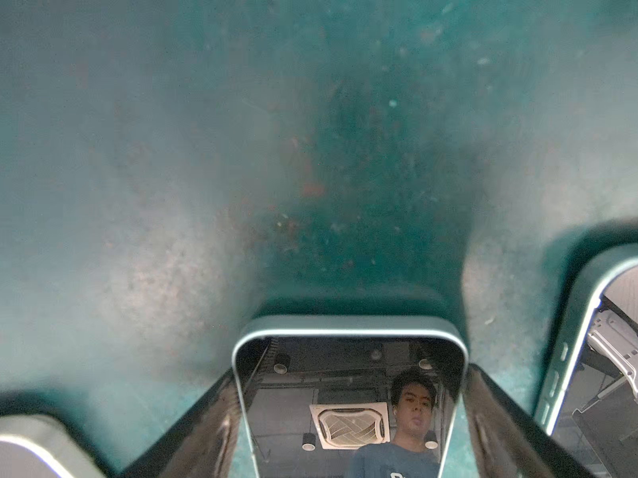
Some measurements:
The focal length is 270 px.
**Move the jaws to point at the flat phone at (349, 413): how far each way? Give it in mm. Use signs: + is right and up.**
[0, -5]

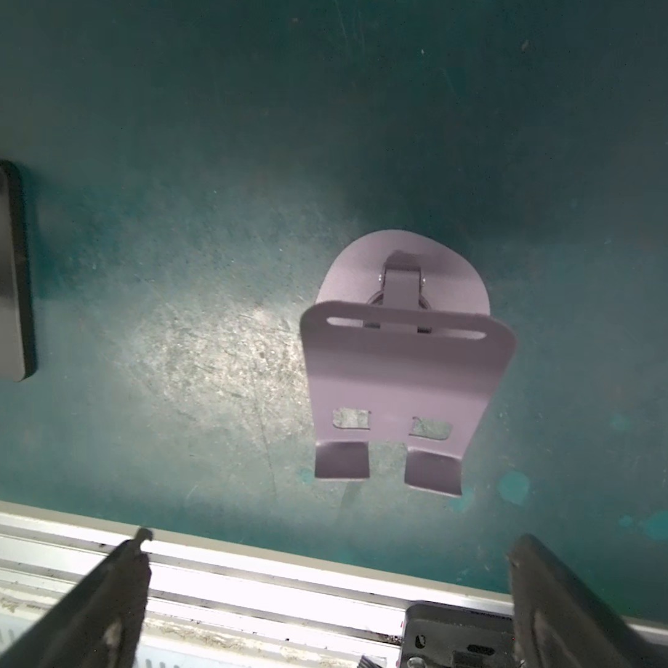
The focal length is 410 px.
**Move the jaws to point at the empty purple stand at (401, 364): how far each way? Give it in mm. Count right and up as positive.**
[22, 24]

